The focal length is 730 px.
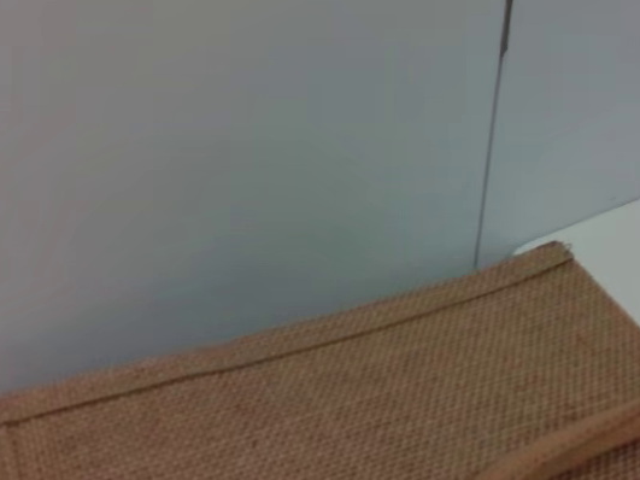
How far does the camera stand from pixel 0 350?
0.871 feet

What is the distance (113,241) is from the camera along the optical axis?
273 millimetres

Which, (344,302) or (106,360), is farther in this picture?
(344,302)

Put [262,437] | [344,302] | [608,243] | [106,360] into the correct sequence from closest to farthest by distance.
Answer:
[262,437] → [106,360] → [344,302] → [608,243]

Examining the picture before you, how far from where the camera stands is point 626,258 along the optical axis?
42.1cm

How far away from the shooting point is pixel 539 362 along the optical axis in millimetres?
293

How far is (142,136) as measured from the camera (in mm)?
264

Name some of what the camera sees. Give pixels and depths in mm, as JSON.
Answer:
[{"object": "handle", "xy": [561, 463], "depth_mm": 246}]

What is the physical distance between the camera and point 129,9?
24.5cm

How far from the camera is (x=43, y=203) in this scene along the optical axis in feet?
0.829

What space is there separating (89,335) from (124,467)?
63mm

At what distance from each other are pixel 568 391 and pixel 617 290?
5.26 inches

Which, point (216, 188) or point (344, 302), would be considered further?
point (344, 302)

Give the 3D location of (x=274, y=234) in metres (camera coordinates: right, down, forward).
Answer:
(-0.020, -0.002, 0.317)

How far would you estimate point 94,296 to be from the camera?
0.913ft

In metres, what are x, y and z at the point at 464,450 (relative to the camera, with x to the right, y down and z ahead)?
(0.050, 0.073, 0.256)

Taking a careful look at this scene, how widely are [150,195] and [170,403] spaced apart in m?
0.077

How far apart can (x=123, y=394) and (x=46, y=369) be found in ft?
0.130
